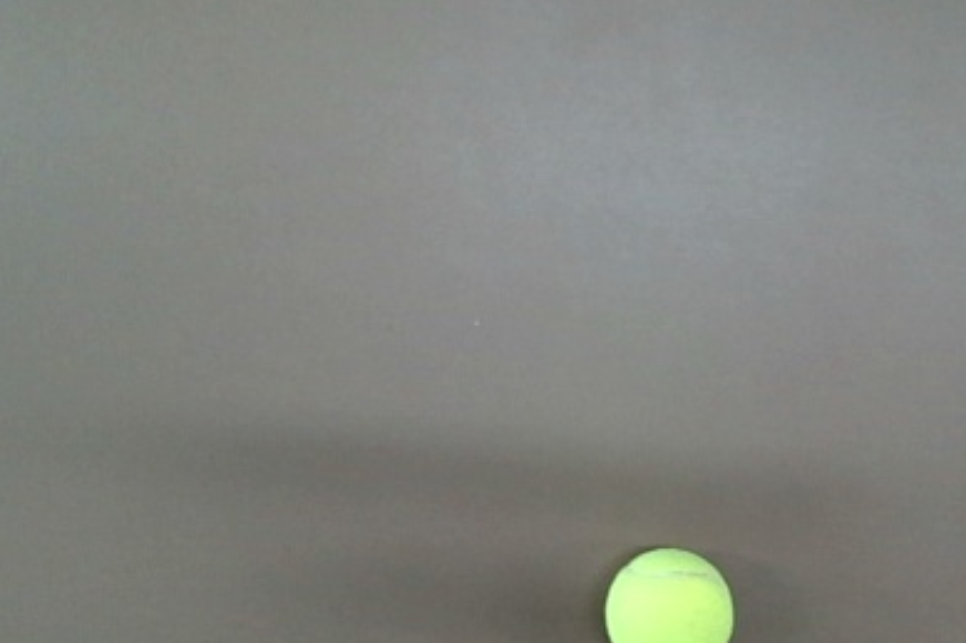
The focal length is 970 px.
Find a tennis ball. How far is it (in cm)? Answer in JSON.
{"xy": [669, 614], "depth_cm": 47.2}
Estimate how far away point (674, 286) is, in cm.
49.5
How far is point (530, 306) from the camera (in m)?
0.50
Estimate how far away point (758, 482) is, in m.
0.51
